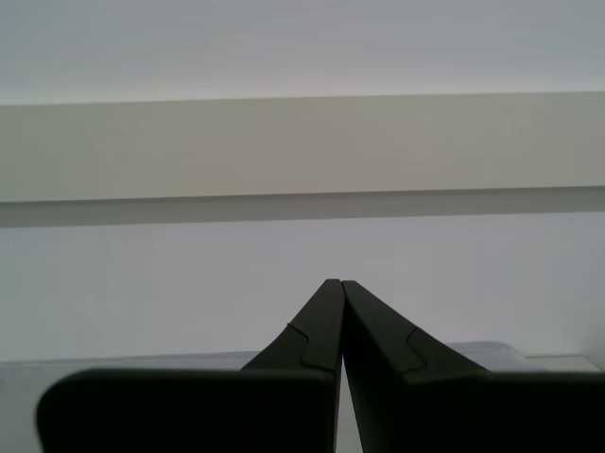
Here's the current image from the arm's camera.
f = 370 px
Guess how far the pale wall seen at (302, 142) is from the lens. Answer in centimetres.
42.5 centimetres.
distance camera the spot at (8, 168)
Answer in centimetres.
It's about 44.1 centimetres away.
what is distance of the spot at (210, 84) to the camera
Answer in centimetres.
Roughly 42.5 centimetres.
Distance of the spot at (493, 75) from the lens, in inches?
It's 16.6 inches away.
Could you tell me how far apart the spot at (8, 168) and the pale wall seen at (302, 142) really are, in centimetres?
Roughly 35.9 centimetres.
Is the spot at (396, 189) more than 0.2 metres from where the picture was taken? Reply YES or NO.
YES
